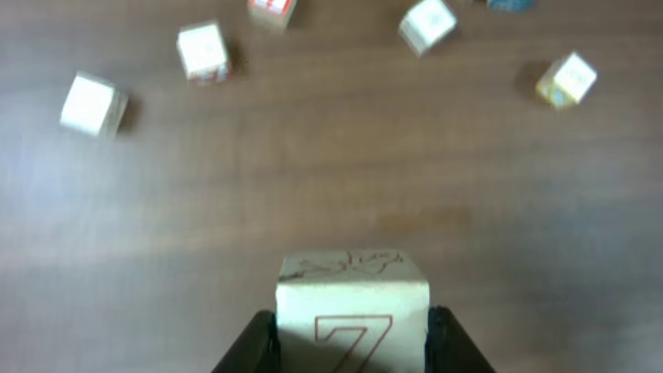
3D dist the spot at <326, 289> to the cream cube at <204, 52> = 290 mm
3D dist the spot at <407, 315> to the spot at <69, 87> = 360 mm
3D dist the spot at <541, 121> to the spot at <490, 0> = 114 mm
